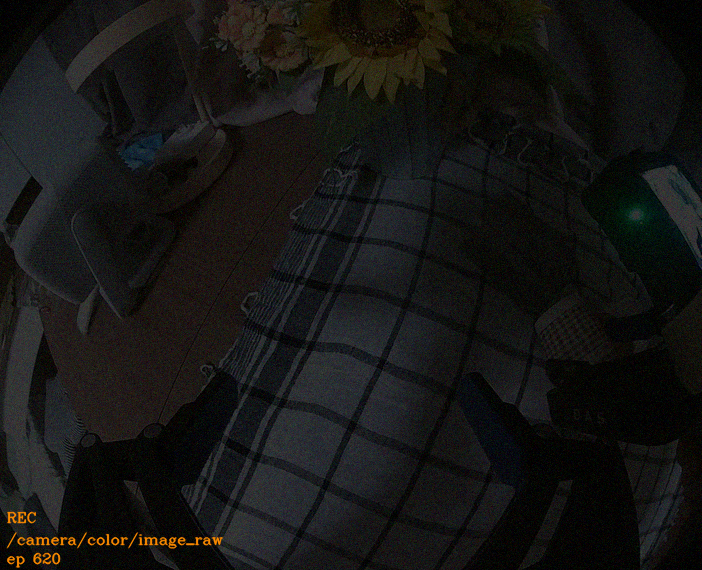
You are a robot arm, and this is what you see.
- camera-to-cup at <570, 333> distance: 14.7 cm
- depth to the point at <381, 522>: 15.1 cm
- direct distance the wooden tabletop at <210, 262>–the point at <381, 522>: 29.9 cm
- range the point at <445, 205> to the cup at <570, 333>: 17.7 cm
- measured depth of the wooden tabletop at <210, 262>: 26.9 cm
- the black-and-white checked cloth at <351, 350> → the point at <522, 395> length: 14.9 cm
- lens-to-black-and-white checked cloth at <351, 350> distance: 20.8 cm
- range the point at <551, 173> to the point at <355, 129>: 31.9 cm
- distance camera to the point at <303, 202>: 28.0 cm
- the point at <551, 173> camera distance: 26.8 cm
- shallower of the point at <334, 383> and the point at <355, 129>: the point at <355, 129>
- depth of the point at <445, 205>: 25.9 cm
